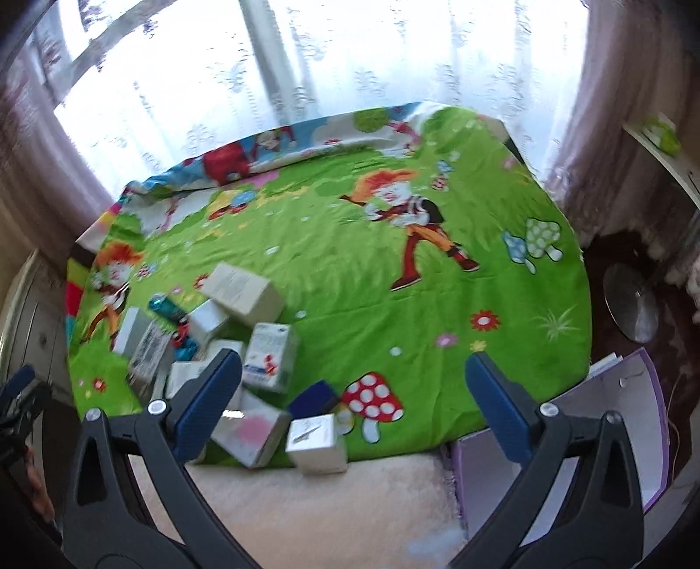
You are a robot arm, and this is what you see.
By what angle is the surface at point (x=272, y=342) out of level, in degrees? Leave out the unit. 1
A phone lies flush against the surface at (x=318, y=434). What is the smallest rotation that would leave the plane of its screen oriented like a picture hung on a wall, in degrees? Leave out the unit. 56
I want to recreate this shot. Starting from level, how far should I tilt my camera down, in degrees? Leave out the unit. 55
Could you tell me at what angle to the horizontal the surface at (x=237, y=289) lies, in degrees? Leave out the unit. 2
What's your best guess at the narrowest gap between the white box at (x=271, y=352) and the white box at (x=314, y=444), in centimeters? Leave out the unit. 3.8
